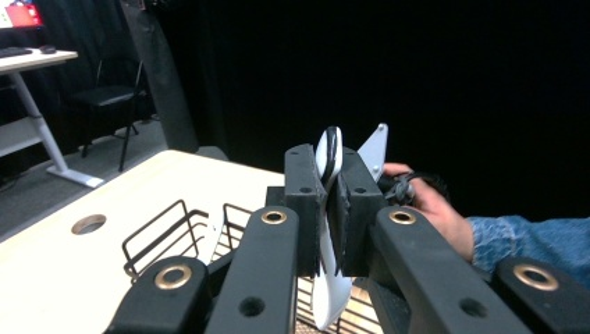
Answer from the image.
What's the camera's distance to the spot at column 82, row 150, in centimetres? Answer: Roughly 212.6 centimetres
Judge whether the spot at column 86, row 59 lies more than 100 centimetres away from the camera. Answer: Yes
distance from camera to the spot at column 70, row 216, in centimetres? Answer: Roughly 49.7 centimetres
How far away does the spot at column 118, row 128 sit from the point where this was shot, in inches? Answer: Roughly 93.0 inches
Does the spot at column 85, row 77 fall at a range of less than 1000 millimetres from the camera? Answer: No
